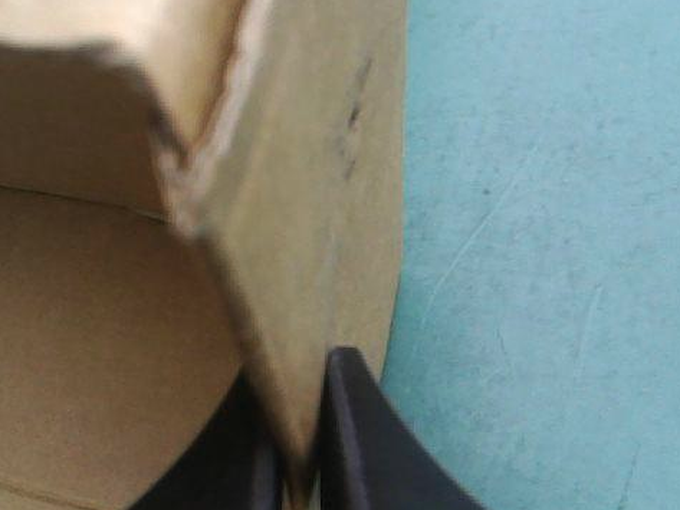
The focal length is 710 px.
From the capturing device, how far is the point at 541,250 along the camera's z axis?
24.4 cm

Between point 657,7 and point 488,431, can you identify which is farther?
point 657,7

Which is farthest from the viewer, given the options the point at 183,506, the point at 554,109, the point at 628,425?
the point at 554,109

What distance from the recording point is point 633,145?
0.254m

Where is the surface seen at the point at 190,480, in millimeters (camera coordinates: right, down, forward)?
(-17, 25, 80)

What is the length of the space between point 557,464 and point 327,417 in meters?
0.143

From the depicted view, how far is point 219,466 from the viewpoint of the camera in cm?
8.4

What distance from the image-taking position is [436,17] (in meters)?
0.284

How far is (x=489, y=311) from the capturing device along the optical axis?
0.783ft

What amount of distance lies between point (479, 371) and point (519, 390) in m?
0.013

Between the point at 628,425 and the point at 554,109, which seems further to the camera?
the point at 554,109

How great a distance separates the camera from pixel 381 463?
0.282 feet

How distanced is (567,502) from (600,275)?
7.1 cm

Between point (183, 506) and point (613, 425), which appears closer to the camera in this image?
point (183, 506)

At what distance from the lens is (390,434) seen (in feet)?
0.304

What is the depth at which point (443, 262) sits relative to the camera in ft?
0.809

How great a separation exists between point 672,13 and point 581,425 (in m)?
0.158

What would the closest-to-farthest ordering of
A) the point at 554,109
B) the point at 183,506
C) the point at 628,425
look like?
the point at 183,506
the point at 628,425
the point at 554,109

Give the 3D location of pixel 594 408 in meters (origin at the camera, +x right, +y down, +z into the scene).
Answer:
(0.076, 0.046, 0.225)

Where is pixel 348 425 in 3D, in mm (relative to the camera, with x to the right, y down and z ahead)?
(1, 22, 94)

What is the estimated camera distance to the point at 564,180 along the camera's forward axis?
25.2 centimetres

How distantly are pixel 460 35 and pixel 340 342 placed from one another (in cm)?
19.1
